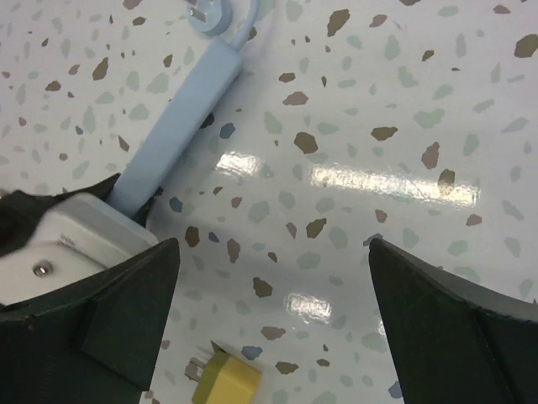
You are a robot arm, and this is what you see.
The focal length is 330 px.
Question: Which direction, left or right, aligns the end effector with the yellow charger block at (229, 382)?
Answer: It's left for the yellow charger block at (229, 382).

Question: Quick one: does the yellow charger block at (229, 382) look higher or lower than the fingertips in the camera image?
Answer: In the camera image, the yellow charger block at (229, 382) appears lower than the fingertips.

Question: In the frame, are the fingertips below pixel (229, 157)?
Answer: Yes.

